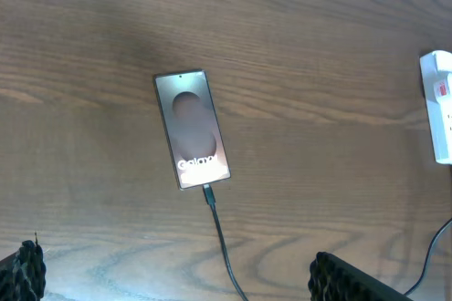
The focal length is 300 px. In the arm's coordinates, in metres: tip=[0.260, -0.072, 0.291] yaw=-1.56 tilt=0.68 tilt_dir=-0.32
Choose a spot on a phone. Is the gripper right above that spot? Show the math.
Phone: pixel (183, 90)
Spot straight below the gripper: (121, 231)
Gap right in the image ≈ 0.077 m
Gap up in the image ≈ 0.196 m
Image right, in the arm's axes = (cos(yaw), sin(yaw)) = (cos(-1.56), sin(-1.56)) = (0.011, -1.000)
Image up, in the arm's axes = (-sin(yaw), cos(yaw)) = (1.000, 0.011)
Move = gap right × image right + gap up × image up = 0.077 × (0.011, -1.000) + 0.196 × (1.000, 0.011) = (0.197, -0.075) m
New position = tip + move = (0.260, -0.072) + (0.197, -0.075) = (0.457, -0.147) m
Distance to move = √(0.197² + (-0.075)²) = 0.211 m
Lined up (within 0.02 m)? 0.211 ≥ 0.02, so no
